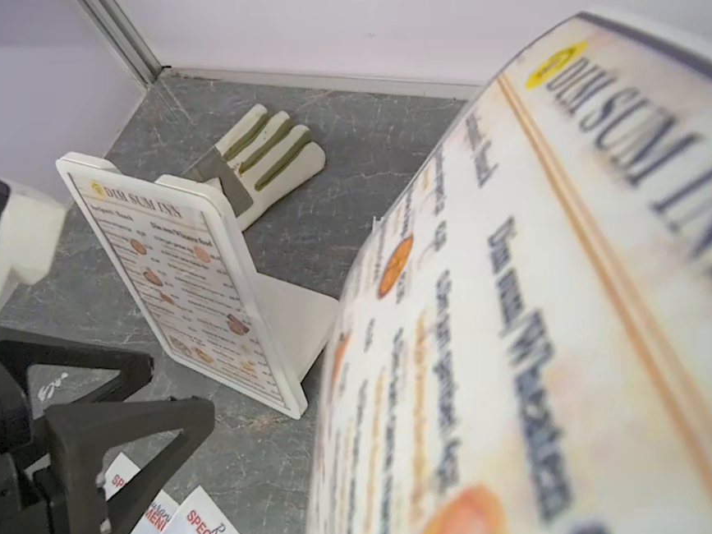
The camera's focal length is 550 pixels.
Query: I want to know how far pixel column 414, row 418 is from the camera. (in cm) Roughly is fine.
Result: That's 8cm.
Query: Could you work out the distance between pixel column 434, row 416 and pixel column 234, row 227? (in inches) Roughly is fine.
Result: Somewhere around 11in.
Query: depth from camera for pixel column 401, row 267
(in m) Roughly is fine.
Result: The camera is 0.10m from pixel column 401, row 267.
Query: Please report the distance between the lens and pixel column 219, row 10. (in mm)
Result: Maybe 662mm.
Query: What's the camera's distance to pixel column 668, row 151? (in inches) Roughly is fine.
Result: Close to 3in.
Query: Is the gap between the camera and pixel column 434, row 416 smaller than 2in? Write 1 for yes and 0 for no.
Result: 0
